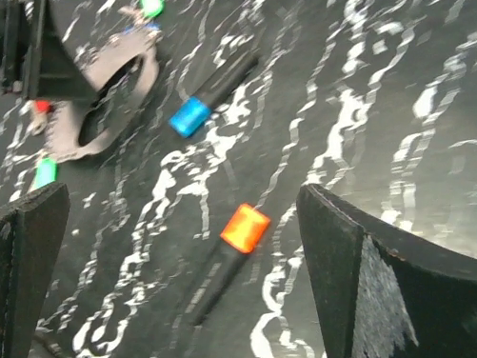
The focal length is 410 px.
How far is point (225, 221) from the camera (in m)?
0.361
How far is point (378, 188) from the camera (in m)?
0.324
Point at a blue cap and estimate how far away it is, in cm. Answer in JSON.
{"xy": [194, 111], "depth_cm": 39.1}
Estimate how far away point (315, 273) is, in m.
0.124
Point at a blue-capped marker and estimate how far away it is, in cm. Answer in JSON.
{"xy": [217, 88], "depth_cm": 39.1}
